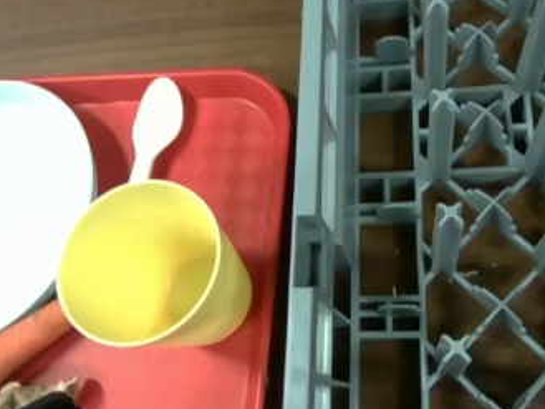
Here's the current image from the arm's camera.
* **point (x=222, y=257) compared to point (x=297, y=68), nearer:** Point (x=222, y=257)
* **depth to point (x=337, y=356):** 10.8 inches
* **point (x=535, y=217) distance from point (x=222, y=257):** 6.7 inches
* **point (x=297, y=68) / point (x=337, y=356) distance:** 7.5 inches
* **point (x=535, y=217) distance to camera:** 10.9 inches
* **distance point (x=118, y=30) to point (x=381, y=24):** 7.7 inches
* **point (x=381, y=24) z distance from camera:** 13.6 inches
